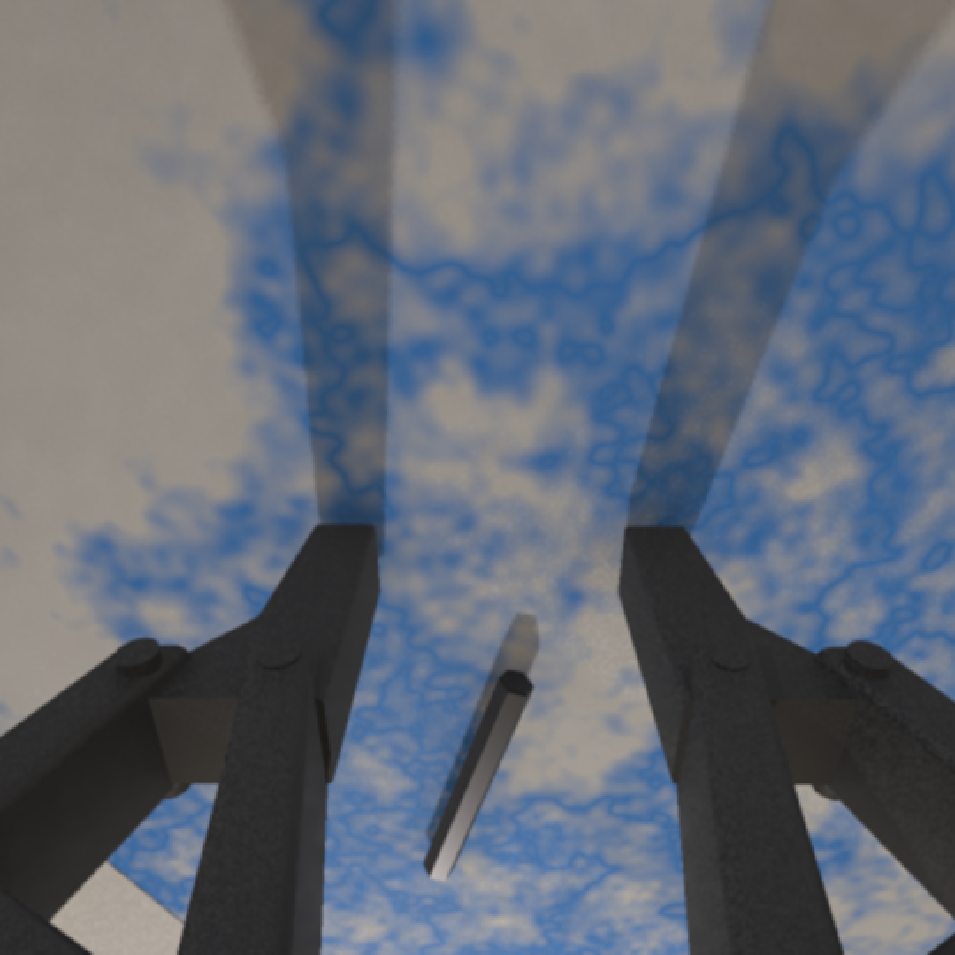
**Could you tell me the side and height adjustment to line the gripper up with pixel <543, 931> (mm)? Count right and up as positive.**
11, -103

**Please give the horizontal and the vertical move that line up the jaws with pixel <545, 886>. Report lengths in mm. Count right and up as positive.**
10, -87

**How far to the left or right of where the gripper is pointing is the driver bit at <478, 771> (mm)? Count right as positive.**
-4

**I'm aiming for pixel <603, 916>: left or right from here?**
right

**Along the tool's pointing axis, how far past the tip is pixel <543, 931> (mm)?**
6

